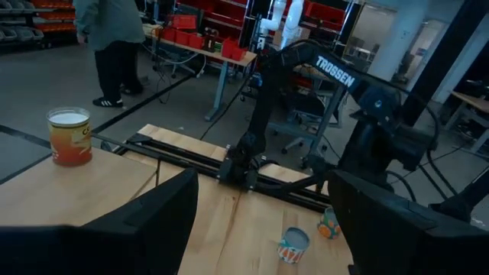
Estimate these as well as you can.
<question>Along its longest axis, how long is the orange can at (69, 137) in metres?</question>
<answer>0.115 meters.</answer>
